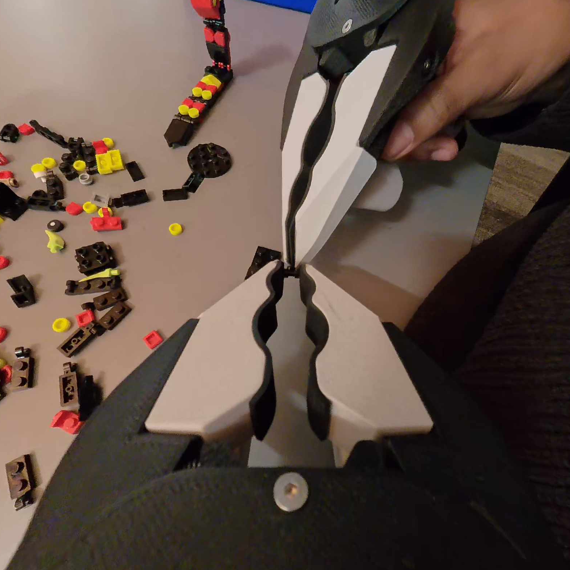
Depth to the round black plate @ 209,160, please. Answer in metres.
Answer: approx. 0.226 metres
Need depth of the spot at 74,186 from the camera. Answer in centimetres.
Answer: approx. 20.9 centimetres
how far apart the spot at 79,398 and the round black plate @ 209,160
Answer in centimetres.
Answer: approx. 17.5 centimetres
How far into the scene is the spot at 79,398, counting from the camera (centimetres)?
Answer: approx. 14.8 centimetres
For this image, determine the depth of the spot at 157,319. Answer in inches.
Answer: approx. 6.9 inches
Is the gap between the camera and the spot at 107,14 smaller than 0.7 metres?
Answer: yes
